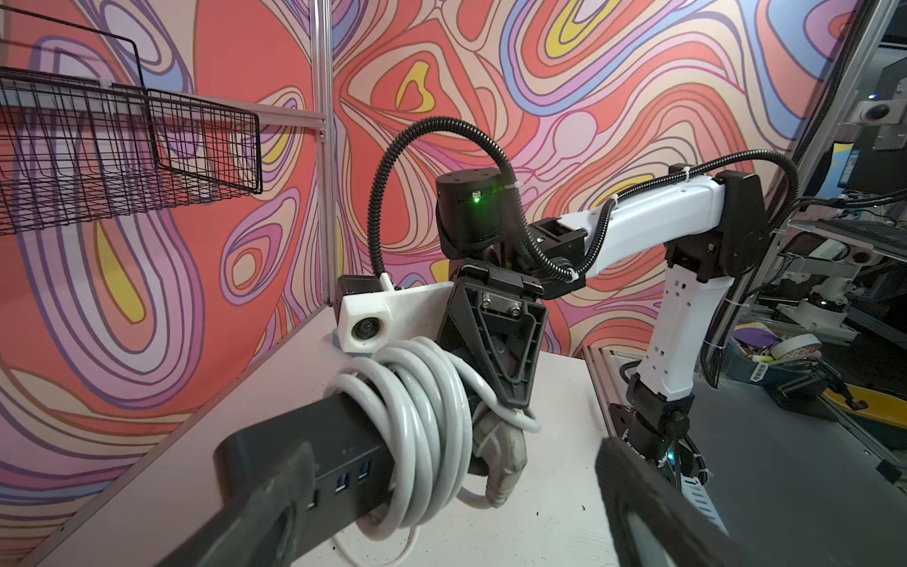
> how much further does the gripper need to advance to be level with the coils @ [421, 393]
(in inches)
1.6 in
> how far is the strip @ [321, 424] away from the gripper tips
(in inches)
2.5 in
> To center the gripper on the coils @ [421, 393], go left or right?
left
